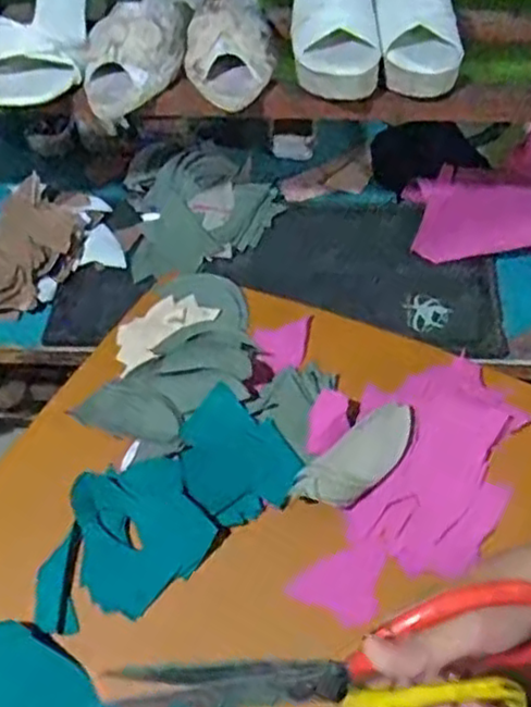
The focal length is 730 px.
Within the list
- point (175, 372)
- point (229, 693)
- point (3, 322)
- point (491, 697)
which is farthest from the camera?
point (3, 322)

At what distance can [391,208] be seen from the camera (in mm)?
1011

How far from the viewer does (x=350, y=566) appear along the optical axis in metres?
0.58

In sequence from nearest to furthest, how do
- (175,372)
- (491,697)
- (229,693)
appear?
(229,693) → (491,697) → (175,372)

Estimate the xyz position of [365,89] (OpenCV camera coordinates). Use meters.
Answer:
(0.098, -0.261, 0.713)

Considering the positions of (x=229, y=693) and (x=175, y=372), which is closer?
(x=229, y=693)

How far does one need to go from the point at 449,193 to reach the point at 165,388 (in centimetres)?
51.1

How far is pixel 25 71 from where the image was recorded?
30.45 inches

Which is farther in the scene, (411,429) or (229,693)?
(411,429)

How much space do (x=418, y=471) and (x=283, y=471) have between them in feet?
0.39

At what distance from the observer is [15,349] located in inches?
37.18

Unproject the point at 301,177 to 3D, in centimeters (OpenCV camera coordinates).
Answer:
(5.6, -26.5, 109.9)

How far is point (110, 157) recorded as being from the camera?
1.10m

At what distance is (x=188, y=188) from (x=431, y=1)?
406 mm

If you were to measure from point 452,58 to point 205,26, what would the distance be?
0.25 m

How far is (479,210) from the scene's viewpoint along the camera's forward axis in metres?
0.94

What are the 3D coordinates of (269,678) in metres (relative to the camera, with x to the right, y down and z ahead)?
(0.002, 0.143, 0.323)

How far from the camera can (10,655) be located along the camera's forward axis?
0.57 m

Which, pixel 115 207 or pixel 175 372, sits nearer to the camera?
pixel 175 372

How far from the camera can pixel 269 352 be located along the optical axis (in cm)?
74.8

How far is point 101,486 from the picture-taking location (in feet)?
2.10

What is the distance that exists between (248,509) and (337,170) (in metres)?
0.63

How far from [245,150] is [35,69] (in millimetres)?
383
